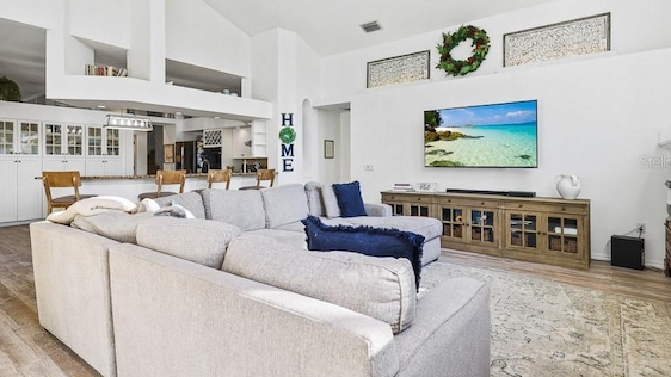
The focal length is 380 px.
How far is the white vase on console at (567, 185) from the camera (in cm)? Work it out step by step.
Edges: (568, 174), (568, 199)
Real size ≈ 28.2 cm
Size in the image = 199 − 174 = 25 px
Depth = focal length × real size ÷ size in the image = 380 × 28.2 ÷ 25 = 428.6 cm
